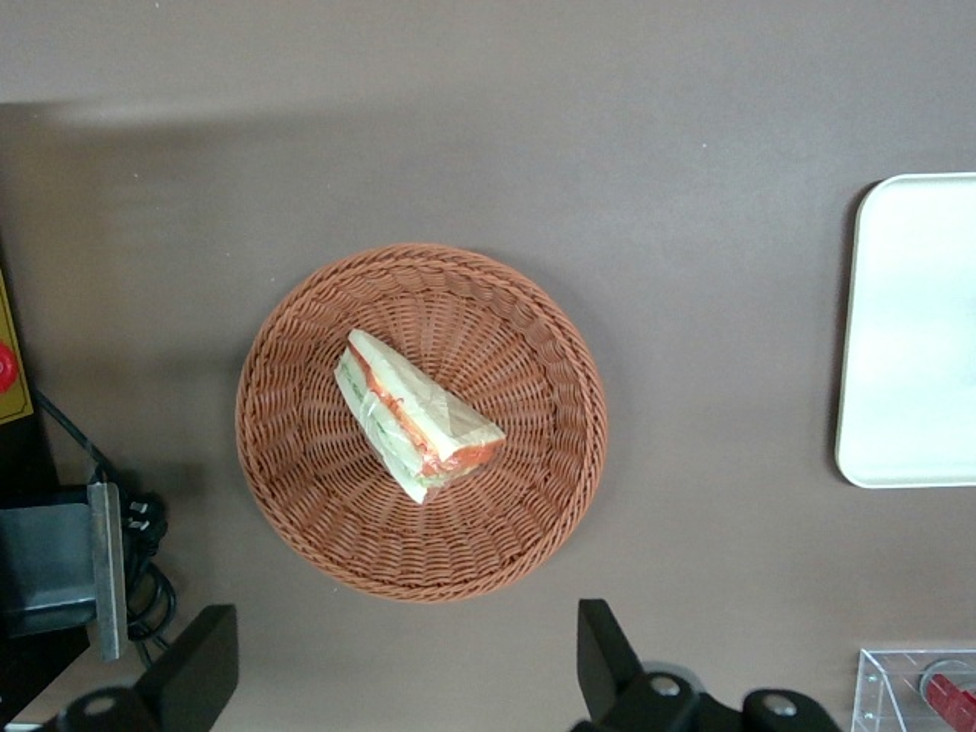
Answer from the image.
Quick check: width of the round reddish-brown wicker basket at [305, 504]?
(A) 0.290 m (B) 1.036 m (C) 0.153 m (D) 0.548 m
(A) 0.290 m
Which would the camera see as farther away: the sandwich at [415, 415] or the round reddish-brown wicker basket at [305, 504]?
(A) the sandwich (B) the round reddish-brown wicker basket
(B) the round reddish-brown wicker basket
